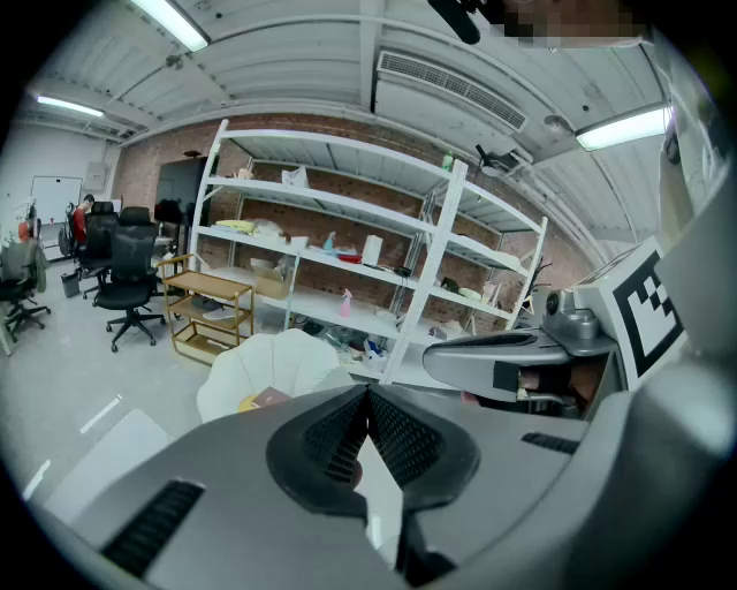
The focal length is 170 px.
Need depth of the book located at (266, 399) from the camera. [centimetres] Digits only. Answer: 79.7
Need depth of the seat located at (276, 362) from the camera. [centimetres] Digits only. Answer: 96.2
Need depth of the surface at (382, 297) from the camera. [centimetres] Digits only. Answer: 197.3
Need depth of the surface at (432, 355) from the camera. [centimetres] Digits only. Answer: 12.7
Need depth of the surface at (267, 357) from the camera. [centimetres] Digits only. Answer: 95.8
